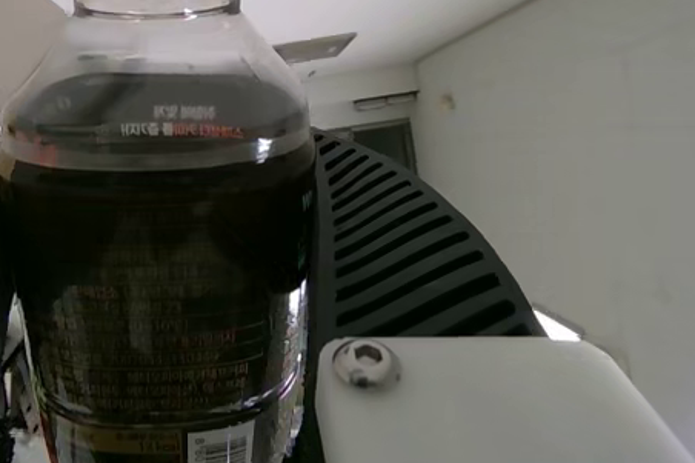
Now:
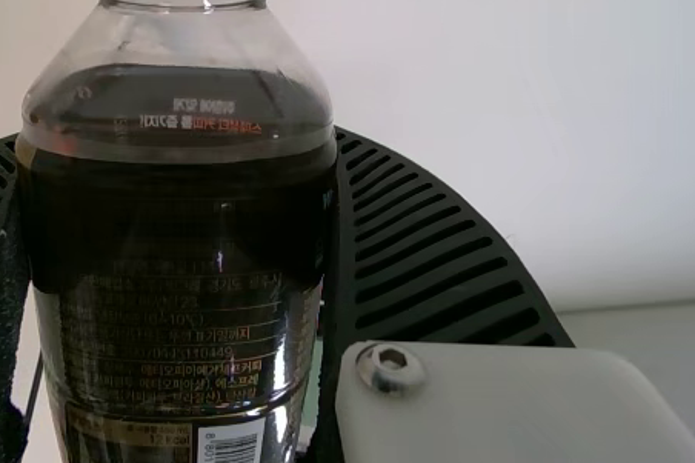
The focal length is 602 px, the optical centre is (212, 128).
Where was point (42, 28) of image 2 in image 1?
out of view
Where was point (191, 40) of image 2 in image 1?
moved
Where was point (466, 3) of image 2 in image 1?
out of view
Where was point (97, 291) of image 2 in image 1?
on the gripper
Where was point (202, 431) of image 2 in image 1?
moved
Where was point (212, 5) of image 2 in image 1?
moved
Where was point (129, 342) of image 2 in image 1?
on the gripper
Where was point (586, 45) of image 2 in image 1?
out of view
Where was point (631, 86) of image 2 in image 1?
out of view
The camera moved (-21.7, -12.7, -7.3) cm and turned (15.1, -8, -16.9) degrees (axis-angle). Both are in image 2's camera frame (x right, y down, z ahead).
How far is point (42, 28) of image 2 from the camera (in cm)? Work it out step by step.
Same point in image 1: out of view, so can't triangulate
Depth ~ 52.1 cm
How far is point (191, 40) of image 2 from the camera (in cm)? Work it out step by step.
Same point in image 1: it moved, so can't triangulate
Depth ~ 10.3 cm
